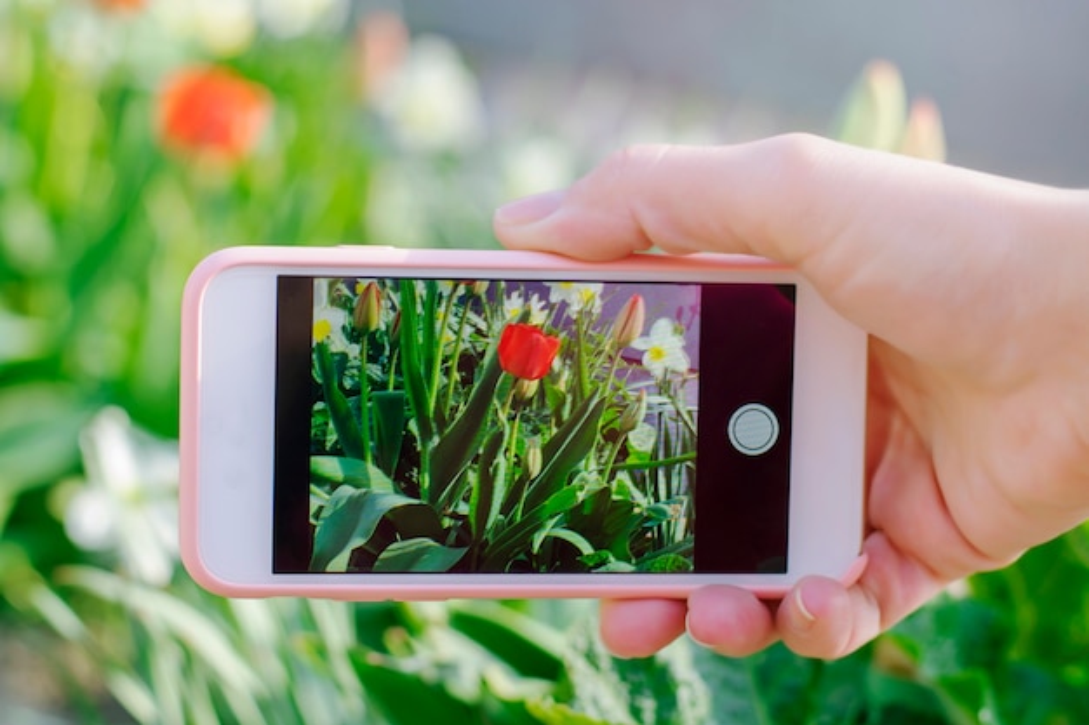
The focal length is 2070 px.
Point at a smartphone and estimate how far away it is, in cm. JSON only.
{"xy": [515, 425], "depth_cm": 41.7}
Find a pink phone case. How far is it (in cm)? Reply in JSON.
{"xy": [414, 581], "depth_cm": 41.9}
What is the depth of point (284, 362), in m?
0.414
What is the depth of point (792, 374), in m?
0.428
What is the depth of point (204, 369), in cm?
41.4
